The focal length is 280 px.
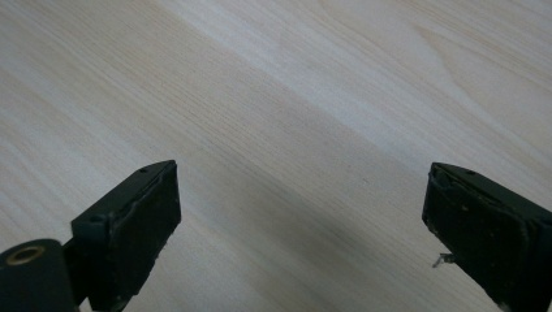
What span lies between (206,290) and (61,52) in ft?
0.508

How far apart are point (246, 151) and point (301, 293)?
0.074 m

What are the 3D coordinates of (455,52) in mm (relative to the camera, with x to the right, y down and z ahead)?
(98, -56, 153)

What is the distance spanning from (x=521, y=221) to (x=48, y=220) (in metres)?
0.189

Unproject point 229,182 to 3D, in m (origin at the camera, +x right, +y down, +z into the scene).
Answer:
(-0.023, 0.014, 0.145)

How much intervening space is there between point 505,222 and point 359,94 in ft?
0.334

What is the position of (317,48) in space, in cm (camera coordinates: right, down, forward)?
(2.3, -5.9, 15.6)

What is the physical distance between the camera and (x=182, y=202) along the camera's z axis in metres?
0.144

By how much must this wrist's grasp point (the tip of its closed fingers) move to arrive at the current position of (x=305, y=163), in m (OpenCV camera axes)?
(0.006, -0.003, 0.033)

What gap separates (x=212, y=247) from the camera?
0.140 meters

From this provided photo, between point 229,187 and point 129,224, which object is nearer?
point 129,224

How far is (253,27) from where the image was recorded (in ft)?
0.524

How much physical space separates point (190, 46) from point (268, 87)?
0.051 meters

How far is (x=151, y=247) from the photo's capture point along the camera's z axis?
7.6 cm

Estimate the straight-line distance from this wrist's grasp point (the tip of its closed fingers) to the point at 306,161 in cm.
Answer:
3.4

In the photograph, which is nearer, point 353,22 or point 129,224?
point 129,224

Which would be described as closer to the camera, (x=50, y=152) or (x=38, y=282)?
(x=38, y=282)

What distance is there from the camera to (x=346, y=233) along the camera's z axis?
139 mm

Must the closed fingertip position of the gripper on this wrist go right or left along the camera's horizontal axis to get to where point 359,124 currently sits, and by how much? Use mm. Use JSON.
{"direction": "right", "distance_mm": 35}

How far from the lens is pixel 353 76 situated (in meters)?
0.153

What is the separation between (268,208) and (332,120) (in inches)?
2.23

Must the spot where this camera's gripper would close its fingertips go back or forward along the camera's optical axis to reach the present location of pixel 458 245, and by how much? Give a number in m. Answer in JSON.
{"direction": "back", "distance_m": 0.036}

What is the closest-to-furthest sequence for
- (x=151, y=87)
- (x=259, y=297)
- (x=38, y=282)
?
(x=38, y=282)
(x=259, y=297)
(x=151, y=87)

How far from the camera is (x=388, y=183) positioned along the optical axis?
14.3cm

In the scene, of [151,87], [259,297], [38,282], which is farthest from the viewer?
[151,87]

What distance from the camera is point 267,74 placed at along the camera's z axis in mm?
155

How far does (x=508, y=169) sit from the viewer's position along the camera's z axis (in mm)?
142
